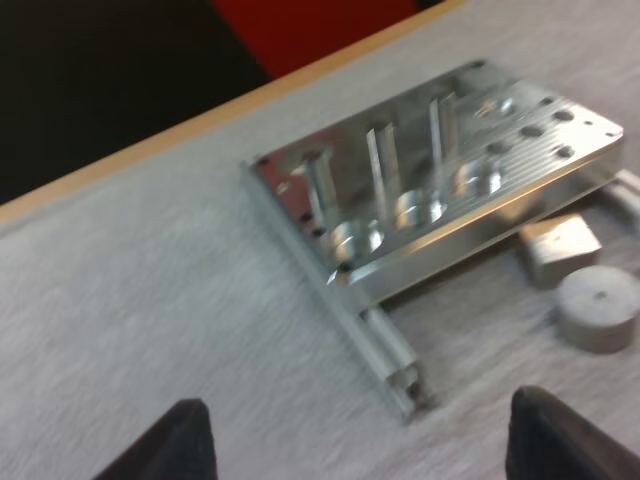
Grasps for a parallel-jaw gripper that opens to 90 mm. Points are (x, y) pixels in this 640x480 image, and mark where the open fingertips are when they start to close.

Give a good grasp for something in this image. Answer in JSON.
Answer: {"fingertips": [[417, 134], [471, 128]]}

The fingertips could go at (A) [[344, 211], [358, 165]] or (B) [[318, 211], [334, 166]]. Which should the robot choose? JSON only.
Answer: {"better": "B", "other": "misses"}

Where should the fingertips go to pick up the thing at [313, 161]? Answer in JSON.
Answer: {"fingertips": [[299, 200], [342, 175]]}

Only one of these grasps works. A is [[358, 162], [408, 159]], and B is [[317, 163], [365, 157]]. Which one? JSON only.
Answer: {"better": "A", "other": "misses"}

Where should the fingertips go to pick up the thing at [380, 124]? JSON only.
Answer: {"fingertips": [[341, 165], [426, 152]]}

